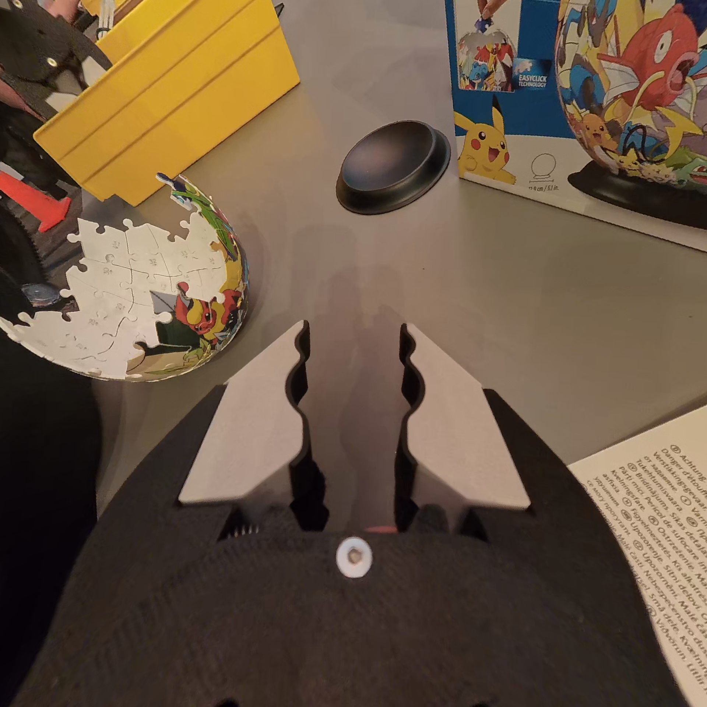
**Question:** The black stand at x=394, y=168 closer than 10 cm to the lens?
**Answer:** No

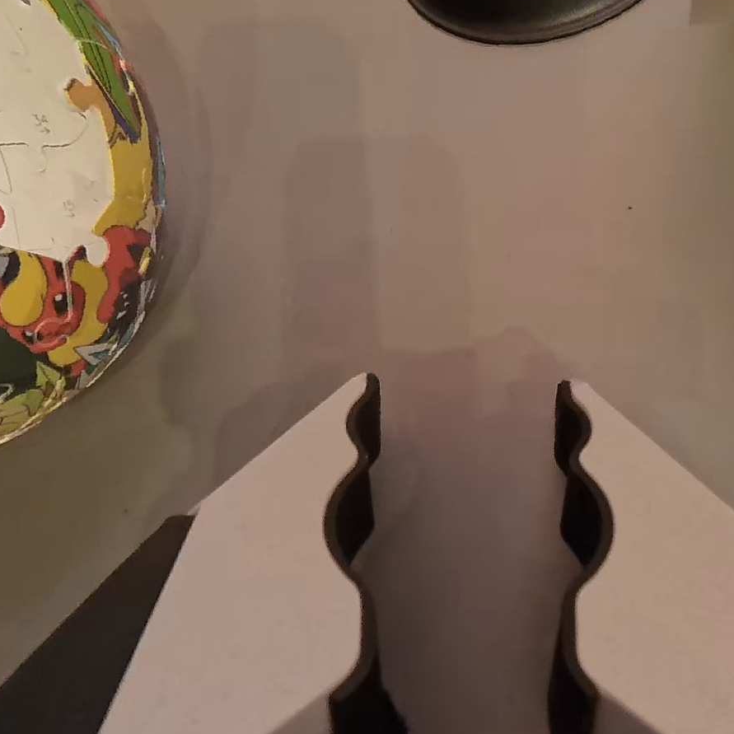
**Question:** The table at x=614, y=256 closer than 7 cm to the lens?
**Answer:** No

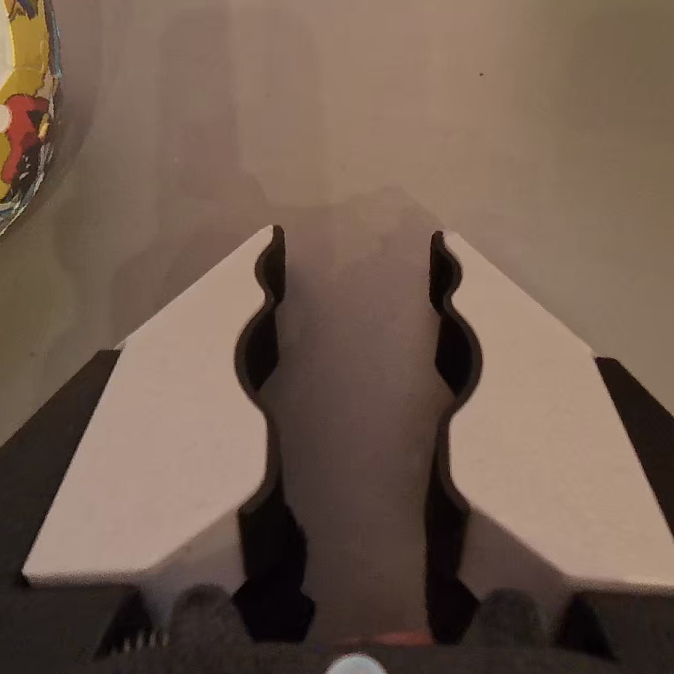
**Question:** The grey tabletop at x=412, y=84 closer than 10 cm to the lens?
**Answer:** No

